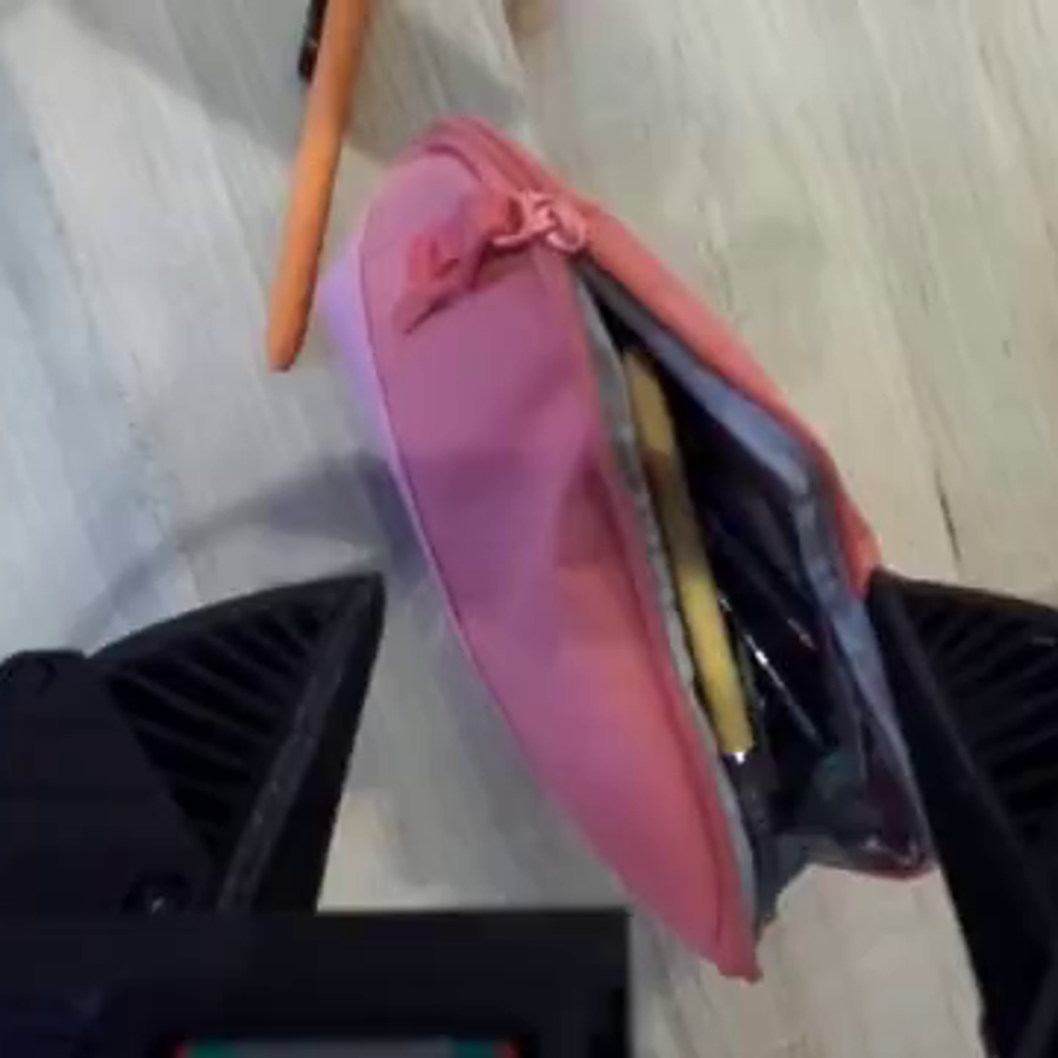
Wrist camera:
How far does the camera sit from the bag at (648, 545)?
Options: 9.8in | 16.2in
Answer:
9.8in
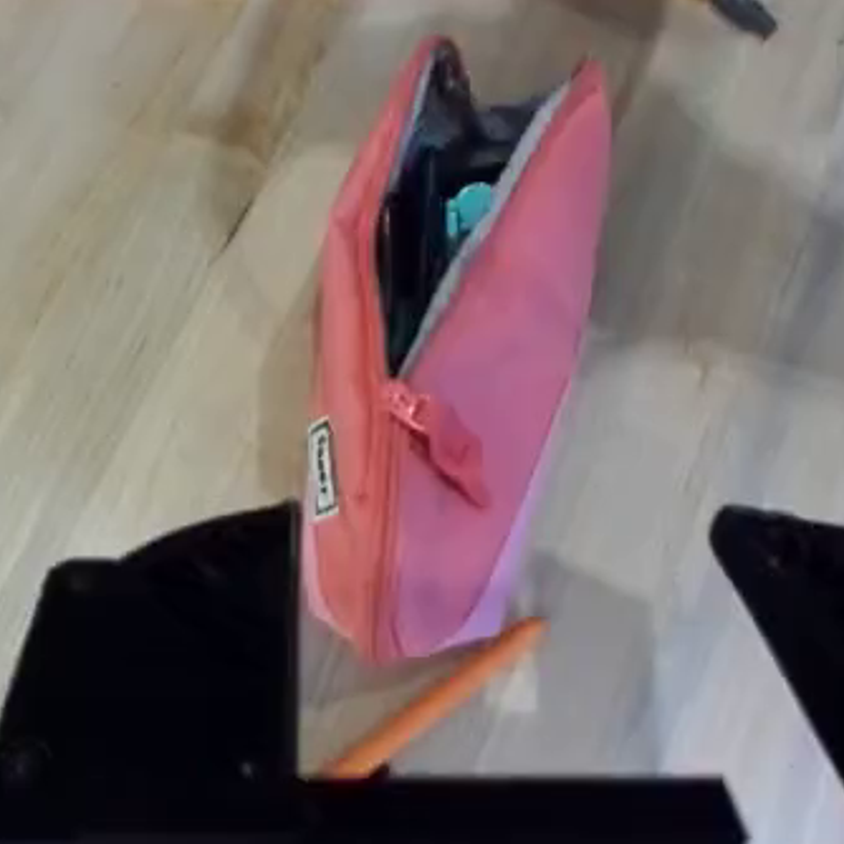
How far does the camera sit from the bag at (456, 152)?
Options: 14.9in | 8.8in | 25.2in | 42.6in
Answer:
14.9in
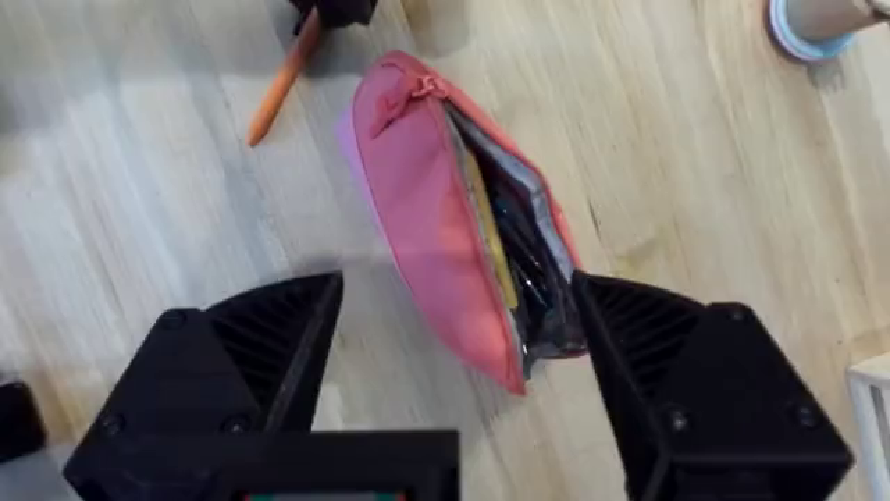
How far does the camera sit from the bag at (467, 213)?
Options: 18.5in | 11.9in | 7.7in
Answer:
11.9in
